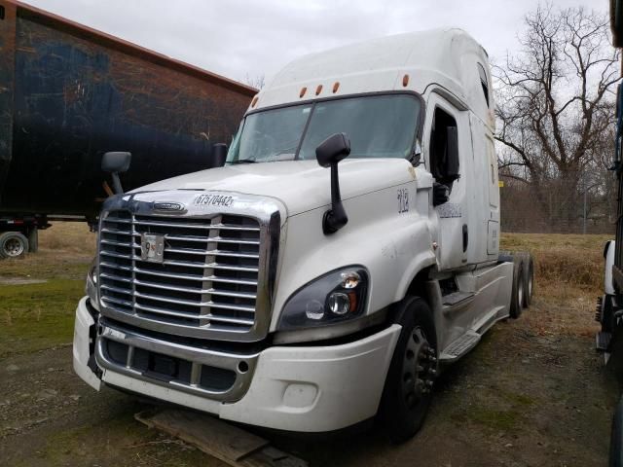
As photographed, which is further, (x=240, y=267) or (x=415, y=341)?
(x=415, y=341)

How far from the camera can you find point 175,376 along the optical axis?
9.35 feet

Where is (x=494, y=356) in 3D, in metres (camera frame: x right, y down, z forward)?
(1.93, 1.30, 5.44)

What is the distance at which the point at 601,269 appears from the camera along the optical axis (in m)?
9.19

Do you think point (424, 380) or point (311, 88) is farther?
point (311, 88)

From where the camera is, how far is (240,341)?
2.70 m

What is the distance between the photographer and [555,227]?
1420cm

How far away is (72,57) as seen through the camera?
7594 millimetres

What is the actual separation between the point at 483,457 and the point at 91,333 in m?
2.60

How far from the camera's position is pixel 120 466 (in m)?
2.95

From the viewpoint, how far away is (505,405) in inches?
159

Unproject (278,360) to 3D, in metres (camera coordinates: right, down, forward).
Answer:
(-0.17, 0.64, 2.60)

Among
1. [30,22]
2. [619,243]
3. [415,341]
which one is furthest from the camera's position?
[30,22]

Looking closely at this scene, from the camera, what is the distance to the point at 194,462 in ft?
9.80

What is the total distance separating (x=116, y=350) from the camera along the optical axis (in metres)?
3.16

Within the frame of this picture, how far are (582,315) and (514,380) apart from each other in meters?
3.47

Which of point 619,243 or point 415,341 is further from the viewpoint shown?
point 619,243

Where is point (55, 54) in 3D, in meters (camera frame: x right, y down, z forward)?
(-3.70, -2.59, 7.43)

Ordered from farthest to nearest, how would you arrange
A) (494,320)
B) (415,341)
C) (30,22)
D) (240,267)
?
(30,22)
(494,320)
(415,341)
(240,267)

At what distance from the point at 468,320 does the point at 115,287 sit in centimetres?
335

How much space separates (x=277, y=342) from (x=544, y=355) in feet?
12.8

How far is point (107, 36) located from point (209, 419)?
22.2ft

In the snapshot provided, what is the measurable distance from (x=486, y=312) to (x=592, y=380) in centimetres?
141
